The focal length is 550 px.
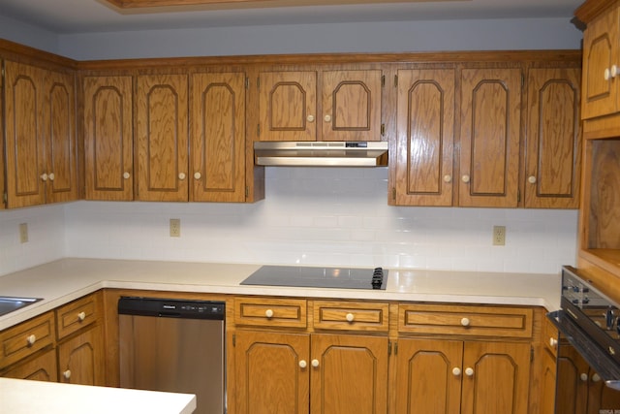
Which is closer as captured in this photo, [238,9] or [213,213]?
[238,9]

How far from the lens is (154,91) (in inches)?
127

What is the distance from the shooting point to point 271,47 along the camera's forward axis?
11.0 ft

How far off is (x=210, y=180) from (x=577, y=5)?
2205 mm

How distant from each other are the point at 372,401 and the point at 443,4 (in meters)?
2.11

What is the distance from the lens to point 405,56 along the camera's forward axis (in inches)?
116

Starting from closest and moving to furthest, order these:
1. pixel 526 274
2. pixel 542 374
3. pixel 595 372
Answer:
pixel 595 372
pixel 542 374
pixel 526 274

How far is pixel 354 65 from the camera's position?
3010 millimetres

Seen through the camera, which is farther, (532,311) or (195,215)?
(195,215)

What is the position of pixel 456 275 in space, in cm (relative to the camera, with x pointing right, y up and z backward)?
(86, -40, -320)

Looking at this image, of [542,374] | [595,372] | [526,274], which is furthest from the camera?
[526,274]

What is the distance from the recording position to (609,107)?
202cm

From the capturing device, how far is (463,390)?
9.16ft

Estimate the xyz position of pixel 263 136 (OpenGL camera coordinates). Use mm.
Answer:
(-262, 403, -3117)

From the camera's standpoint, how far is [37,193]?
2941 mm

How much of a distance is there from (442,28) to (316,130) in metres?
0.97

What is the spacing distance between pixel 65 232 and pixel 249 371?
1691 millimetres

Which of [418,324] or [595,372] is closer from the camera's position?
[595,372]

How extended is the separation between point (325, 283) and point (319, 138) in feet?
2.65

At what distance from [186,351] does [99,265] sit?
90 centimetres

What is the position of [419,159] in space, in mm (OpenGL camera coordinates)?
(608, 262, -3025)

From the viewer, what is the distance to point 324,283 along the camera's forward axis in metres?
2.99

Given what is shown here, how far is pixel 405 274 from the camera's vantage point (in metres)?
3.20
